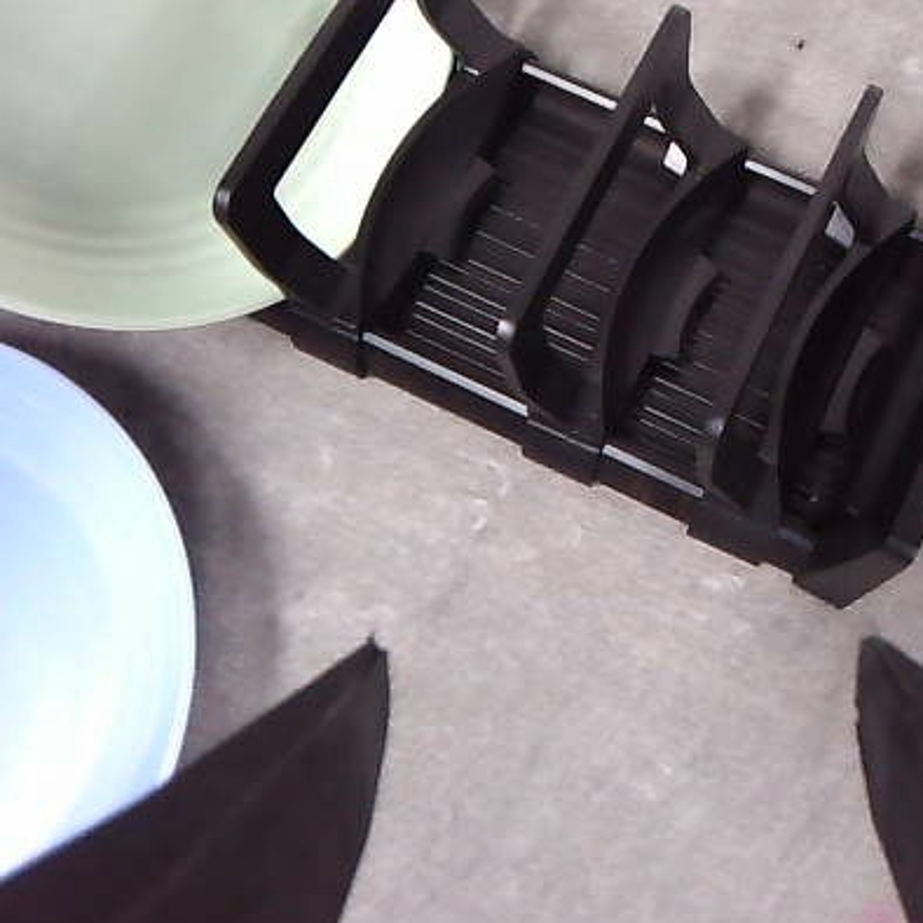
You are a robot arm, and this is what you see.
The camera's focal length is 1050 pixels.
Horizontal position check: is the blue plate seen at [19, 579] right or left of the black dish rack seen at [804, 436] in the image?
Left.

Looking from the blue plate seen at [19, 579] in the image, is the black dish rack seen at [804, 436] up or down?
Up.

